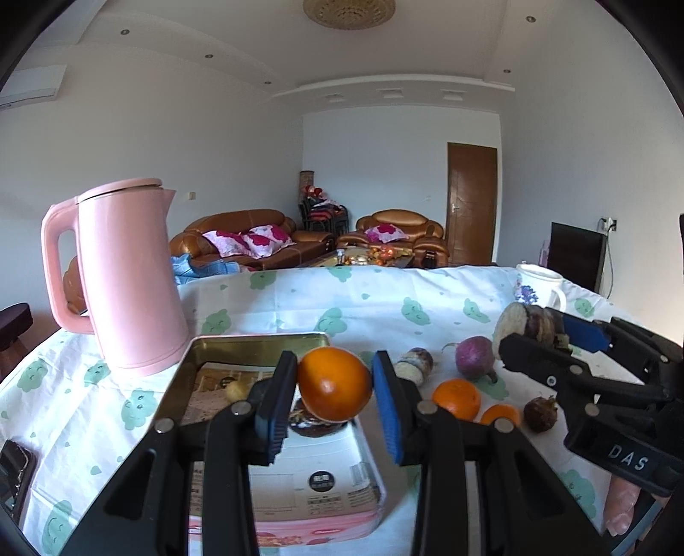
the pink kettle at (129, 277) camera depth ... 8.9 in
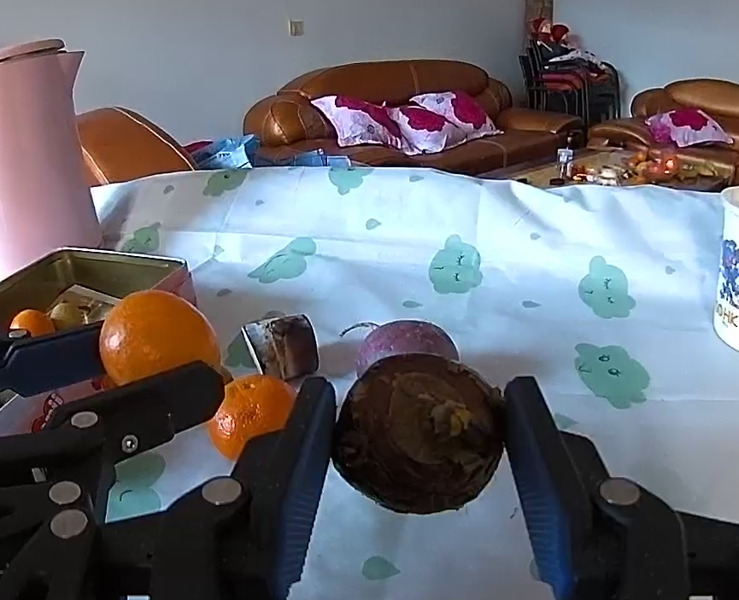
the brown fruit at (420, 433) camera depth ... 4.3 in
